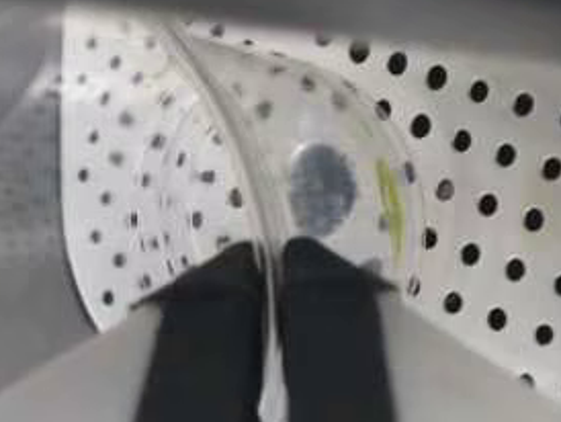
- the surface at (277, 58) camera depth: 248 millimeters.
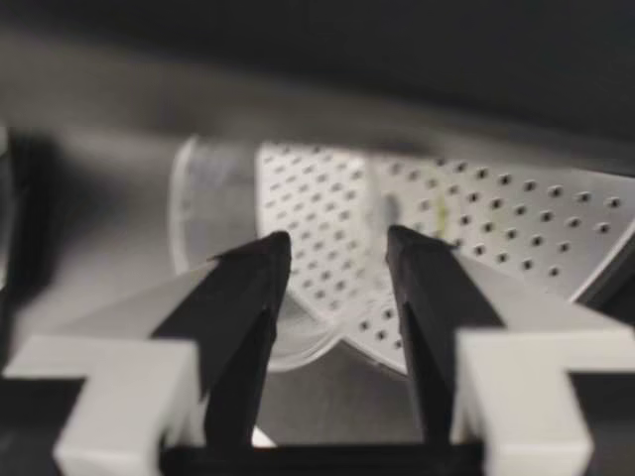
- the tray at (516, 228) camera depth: 213 millimeters.
